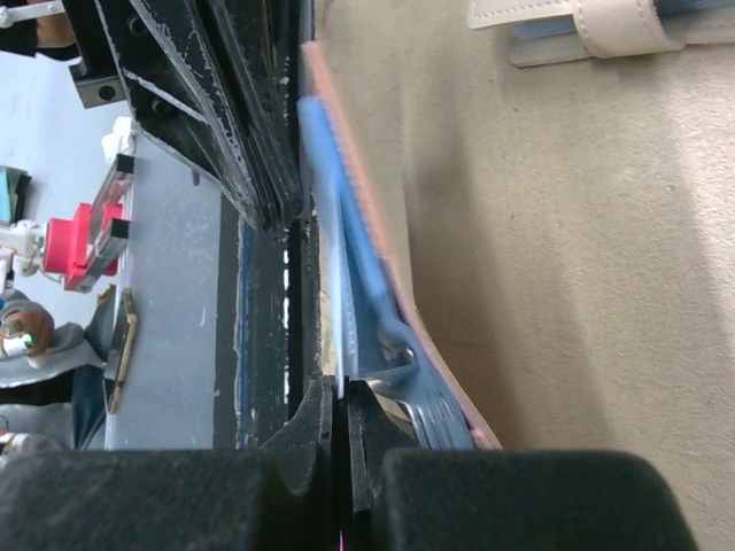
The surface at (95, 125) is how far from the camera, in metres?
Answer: 2.561 m
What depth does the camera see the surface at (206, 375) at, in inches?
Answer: 15.8 in
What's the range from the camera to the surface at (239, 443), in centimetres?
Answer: 33.4 cm
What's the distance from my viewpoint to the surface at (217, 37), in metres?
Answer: 0.150 m
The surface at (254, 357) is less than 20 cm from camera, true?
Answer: no
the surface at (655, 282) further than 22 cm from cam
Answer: no
